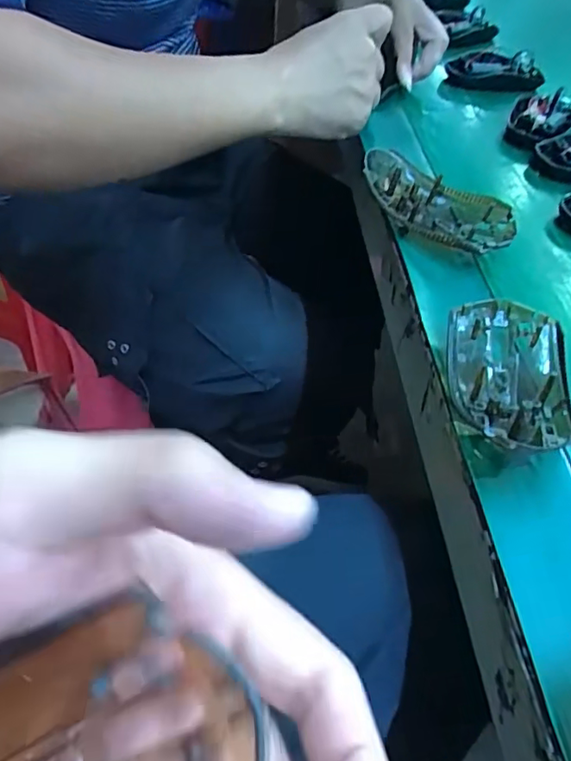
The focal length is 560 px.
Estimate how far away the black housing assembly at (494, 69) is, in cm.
57.9
